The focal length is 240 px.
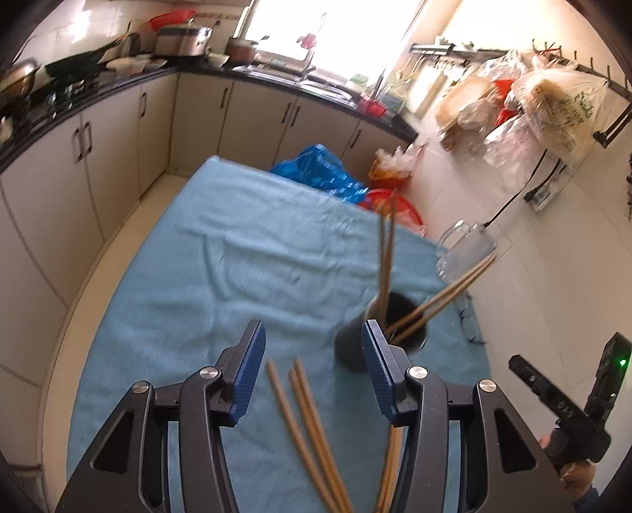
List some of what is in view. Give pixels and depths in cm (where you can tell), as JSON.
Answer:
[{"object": "black cup", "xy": [356, 347]}, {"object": "clear glass mug", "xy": [462, 249]}, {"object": "blue plastic bag", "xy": [320, 170], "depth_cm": 82.9}, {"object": "blue cloth", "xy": [245, 253], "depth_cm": 35.5}]

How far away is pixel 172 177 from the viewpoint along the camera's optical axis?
1389 millimetres

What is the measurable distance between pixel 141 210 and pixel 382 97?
68.25 inches

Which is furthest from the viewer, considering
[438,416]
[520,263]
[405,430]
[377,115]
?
[377,115]

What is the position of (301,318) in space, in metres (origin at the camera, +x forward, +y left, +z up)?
(0.325, 0.018, -0.076)

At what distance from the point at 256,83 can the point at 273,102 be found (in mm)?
148

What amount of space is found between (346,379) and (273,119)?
4.343ft

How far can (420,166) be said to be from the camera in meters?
1.107

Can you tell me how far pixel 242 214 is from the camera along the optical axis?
0.404 meters

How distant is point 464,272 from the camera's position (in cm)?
51.3

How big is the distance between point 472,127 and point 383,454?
1.023m

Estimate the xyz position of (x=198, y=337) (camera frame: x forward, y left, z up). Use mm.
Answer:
(251, 135, -87)

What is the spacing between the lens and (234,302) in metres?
0.300

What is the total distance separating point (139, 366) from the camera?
0.196 meters

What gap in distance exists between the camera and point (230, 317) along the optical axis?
284 millimetres

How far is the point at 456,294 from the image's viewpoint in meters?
0.253

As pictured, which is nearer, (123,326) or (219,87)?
(123,326)

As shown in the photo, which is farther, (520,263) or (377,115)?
(377,115)
